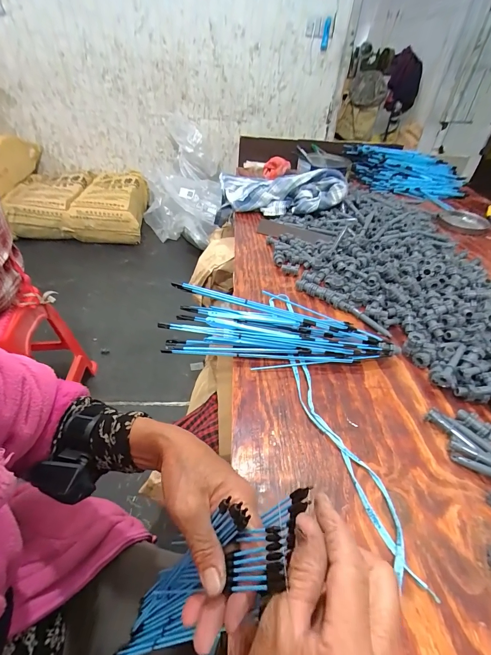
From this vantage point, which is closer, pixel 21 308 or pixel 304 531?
pixel 304 531

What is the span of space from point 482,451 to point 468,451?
0.017 meters

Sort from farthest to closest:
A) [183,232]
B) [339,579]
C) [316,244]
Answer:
[183,232] > [316,244] > [339,579]

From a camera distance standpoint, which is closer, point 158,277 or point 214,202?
point 158,277

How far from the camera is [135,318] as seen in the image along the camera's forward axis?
1816mm

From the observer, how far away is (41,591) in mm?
327

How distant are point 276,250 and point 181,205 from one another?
1.844 meters

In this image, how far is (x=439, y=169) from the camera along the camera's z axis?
127.6 centimetres

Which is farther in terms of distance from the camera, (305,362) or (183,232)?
(183,232)

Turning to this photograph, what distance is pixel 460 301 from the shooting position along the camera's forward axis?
552mm

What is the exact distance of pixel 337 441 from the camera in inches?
14.99

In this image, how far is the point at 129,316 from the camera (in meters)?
1.848

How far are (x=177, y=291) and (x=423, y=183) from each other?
142.7 centimetres

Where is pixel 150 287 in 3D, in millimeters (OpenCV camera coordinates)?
(-642, -269, 2069)

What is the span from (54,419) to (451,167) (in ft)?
5.342

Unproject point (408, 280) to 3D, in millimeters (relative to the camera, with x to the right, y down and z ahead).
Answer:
(310, -89, 581)

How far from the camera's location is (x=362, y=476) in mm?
356

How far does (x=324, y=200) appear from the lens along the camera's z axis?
86.7cm

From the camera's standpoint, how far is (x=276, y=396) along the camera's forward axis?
0.437m

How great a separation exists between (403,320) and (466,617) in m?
0.400

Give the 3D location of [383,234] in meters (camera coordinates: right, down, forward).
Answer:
(0.317, -0.212, 0.703)

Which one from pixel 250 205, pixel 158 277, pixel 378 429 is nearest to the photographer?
pixel 378 429

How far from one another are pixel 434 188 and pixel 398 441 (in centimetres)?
119.8
